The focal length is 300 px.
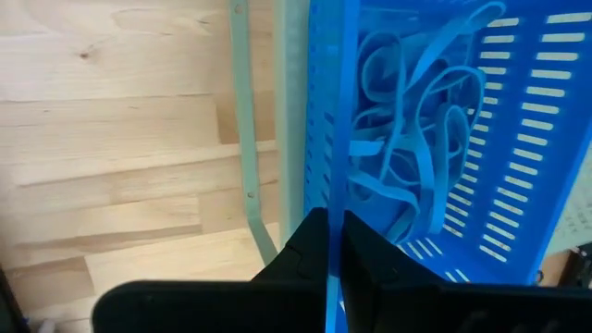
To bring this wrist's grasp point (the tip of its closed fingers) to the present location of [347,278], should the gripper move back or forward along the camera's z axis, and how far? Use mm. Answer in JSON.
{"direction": "back", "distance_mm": 28}

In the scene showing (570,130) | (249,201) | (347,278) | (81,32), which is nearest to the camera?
(347,278)

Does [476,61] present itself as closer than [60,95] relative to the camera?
Yes

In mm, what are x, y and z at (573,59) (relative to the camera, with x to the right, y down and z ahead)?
(129, -52, 139)

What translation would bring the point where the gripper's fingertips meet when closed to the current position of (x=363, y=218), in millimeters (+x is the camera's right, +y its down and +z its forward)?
(30, 11, 77)

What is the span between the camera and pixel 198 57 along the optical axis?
0.865ft

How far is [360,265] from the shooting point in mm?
69

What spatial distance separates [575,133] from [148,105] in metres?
0.29

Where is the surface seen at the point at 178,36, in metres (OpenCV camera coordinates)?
(-0.101, -0.114, 0.253)

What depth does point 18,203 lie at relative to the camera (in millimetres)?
243

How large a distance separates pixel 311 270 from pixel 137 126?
251 millimetres

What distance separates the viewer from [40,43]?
0.22 m

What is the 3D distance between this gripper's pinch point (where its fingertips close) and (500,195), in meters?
0.12

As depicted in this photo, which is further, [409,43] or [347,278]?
[409,43]

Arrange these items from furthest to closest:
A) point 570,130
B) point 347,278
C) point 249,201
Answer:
point 249,201 → point 570,130 → point 347,278

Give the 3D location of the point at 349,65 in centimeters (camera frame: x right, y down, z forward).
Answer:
(1.4, -2.8, 8.1)

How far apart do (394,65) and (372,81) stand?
15mm

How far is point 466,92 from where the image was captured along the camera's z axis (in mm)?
175

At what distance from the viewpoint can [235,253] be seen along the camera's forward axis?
340 mm

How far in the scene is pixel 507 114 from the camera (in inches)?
6.47

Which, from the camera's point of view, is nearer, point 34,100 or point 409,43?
point 409,43

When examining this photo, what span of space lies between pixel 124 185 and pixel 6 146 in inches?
3.37

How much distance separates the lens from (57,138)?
0.24 metres

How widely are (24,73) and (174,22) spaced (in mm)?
116

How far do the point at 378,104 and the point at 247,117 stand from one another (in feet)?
0.53

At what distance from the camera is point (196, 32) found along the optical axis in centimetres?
25.7

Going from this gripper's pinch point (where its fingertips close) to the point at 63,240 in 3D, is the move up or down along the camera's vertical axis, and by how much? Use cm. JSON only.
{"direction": "down", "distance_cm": 4.3}
